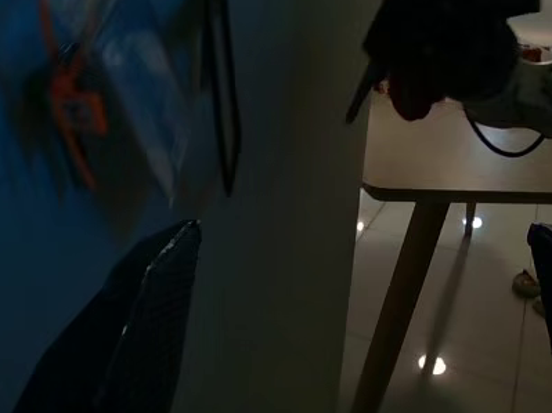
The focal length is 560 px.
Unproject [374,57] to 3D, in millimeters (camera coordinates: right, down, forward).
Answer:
(68, -102, 370)

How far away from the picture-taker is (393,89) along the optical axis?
38.5cm

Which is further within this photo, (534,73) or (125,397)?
(534,73)

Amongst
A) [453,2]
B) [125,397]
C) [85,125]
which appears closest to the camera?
[125,397]

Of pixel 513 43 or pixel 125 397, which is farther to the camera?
pixel 513 43

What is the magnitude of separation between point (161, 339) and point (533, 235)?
7.2 centimetres

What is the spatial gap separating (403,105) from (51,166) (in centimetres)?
25.7

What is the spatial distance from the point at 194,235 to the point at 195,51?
0.186m

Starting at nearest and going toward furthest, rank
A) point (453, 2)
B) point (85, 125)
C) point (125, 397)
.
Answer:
1. point (125, 397)
2. point (85, 125)
3. point (453, 2)

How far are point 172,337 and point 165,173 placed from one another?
16.0 cm

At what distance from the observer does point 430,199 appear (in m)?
0.658

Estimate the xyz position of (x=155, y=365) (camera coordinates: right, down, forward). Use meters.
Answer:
(-0.018, 0.023, 0.085)

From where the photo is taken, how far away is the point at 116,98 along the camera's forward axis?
0.678ft

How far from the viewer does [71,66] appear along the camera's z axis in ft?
0.622

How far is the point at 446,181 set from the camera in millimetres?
669

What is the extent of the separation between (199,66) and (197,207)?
7.6cm

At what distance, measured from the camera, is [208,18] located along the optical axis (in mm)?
276

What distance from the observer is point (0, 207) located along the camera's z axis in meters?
0.197

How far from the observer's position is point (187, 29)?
0.867ft

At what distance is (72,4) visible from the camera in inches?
7.48

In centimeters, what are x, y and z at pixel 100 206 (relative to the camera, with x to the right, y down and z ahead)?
(-7.3, 0.0, 23.8)

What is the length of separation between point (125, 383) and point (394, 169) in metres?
0.645
